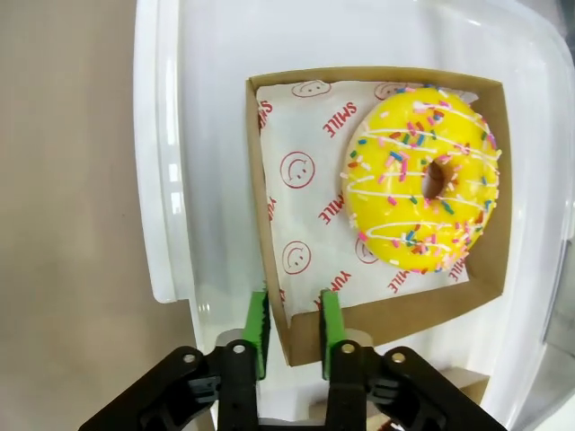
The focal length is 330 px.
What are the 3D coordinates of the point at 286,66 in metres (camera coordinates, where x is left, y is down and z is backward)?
(0.001, -0.075, -0.145)

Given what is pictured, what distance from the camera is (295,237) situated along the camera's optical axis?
163 millimetres

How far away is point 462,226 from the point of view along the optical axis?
0.480 ft

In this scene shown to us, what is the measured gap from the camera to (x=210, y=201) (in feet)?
0.488

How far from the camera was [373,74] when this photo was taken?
141 millimetres

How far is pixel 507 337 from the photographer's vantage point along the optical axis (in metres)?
0.225

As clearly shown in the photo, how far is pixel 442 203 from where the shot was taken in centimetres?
14.7

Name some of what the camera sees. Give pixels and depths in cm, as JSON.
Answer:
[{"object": "cardboard box", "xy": [404, 313], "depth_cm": 16.8}]

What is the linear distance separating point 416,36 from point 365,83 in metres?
0.050

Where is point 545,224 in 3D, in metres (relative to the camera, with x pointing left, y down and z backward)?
(-0.213, 0.002, -0.207)

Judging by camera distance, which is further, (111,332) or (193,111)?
(111,332)

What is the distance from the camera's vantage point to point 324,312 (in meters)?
0.130

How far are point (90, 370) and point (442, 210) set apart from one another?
221 millimetres

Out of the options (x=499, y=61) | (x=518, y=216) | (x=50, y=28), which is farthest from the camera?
(x=518, y=216)

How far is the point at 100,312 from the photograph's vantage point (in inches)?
6.12

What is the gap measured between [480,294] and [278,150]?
0.148 metres

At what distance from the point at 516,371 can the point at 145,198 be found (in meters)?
0.340

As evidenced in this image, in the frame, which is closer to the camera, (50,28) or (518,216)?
(50,28)
